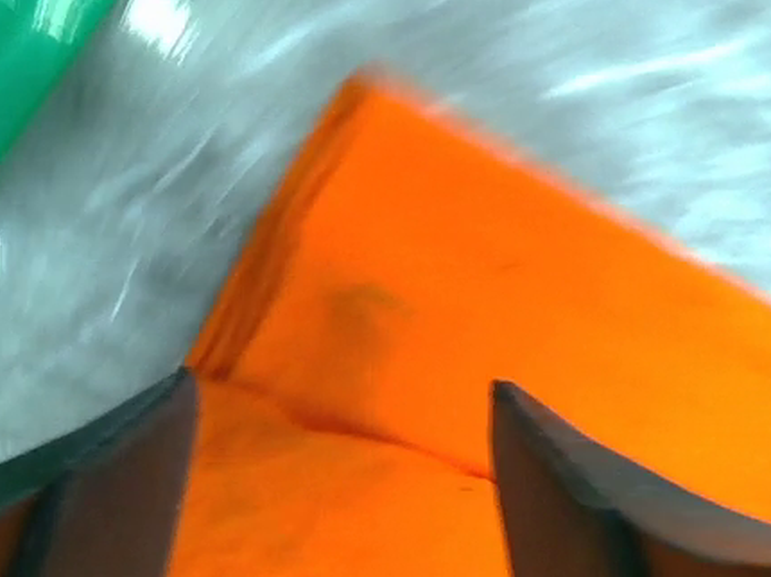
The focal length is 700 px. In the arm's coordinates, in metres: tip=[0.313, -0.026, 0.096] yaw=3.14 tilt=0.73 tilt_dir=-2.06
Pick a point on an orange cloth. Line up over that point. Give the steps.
Orange cloth: pixel (416, 269)
Spot straight below the gripper: (258, 308)
Gap right in the image: about 0.052 m
Gap up in the image: about 0.009 m
Image right, in the arm's axes = (cos(yaw), sin(yaw)) = (cos(3.14), sin(3.14)) = (-1.000, 0.002)
Image up, in the arm's axes = (-sin(yaw), cos(yaw)) = (-0.002, -1.000)
Move = gap right * image right + gap up * image up = 0.052 * (-1.000, 0.002) + 0.009 * (-0.002, -1.000) = (-0.052, -0.009) m
New position = tip + move = (0.313, -0.026) + (-0.052, -0.009) = (0.261, -0.035) m
Length of the move = sqrt((-0.052)^2 + (-0.009)^2) = 0.053 m
Lined up before the move (within 0.02 m)? 0.053 >= 0.02, so no
